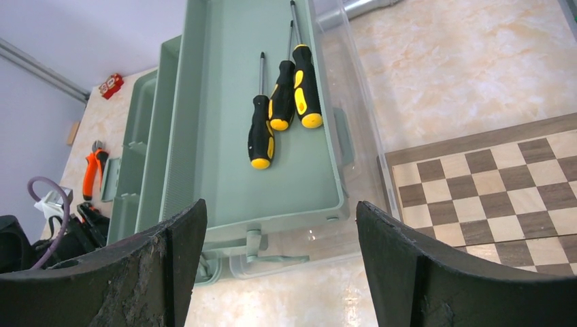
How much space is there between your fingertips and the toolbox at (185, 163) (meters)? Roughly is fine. 0.20 m.
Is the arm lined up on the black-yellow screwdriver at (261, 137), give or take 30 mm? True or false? False.
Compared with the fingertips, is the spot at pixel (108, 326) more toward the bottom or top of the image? Bottom.
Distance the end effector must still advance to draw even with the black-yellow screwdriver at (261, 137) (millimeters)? 123 mm.
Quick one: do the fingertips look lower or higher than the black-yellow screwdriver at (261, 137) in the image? Lower.
